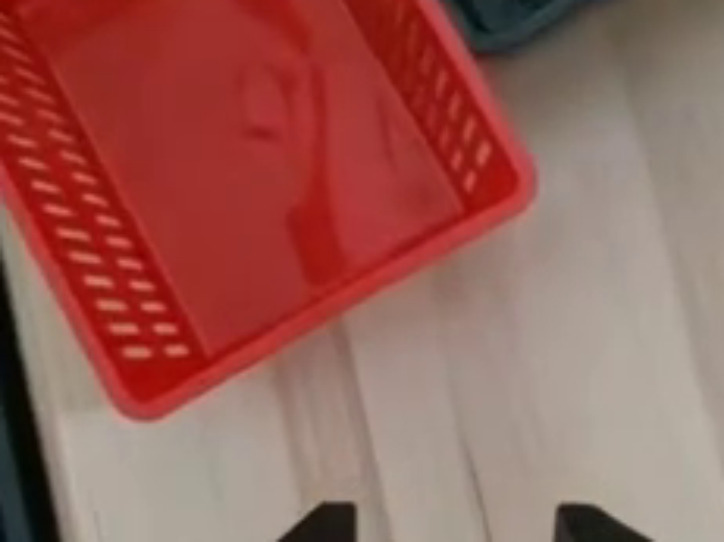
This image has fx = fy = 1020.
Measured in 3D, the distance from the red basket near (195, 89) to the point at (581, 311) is 5.2 inches.
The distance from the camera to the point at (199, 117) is 12.2 inches.
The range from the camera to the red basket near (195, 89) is 12.3 inches.
